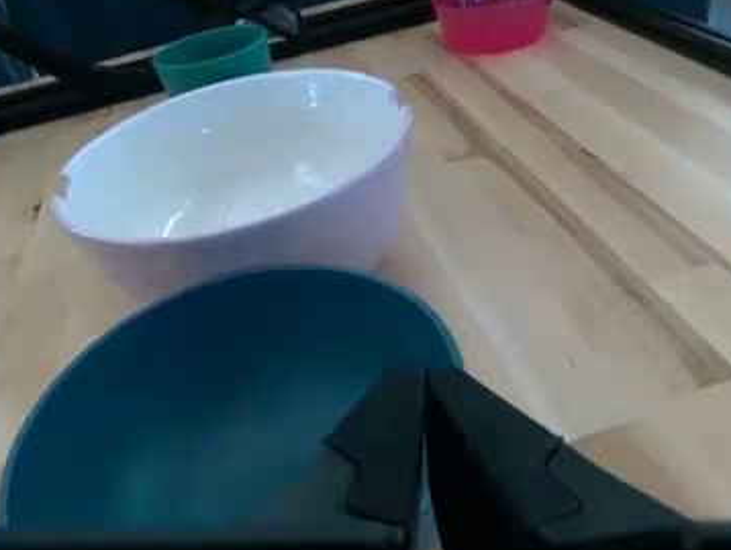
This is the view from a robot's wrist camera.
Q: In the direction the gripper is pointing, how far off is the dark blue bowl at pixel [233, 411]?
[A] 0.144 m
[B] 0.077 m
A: [A] 0.144 m
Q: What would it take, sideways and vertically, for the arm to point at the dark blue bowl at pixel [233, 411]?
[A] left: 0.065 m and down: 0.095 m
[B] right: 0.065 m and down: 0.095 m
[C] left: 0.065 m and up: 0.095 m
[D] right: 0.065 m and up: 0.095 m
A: [A] left: 0.065 m and down: 0.095 m
